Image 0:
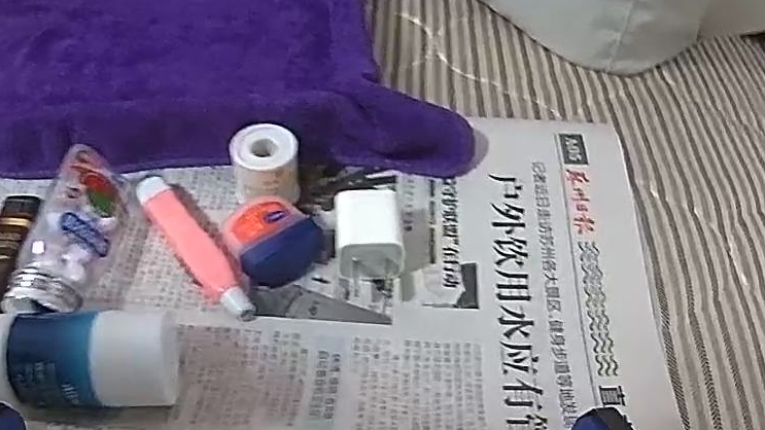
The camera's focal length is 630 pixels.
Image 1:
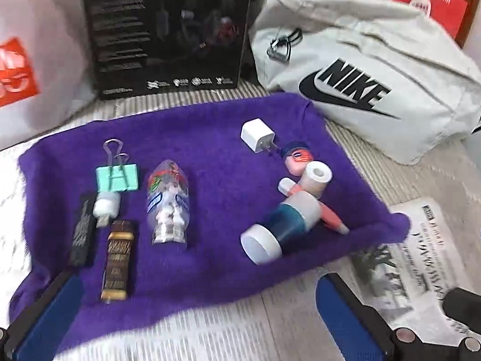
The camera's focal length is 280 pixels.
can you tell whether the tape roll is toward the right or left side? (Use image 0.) left
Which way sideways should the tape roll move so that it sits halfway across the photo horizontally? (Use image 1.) left
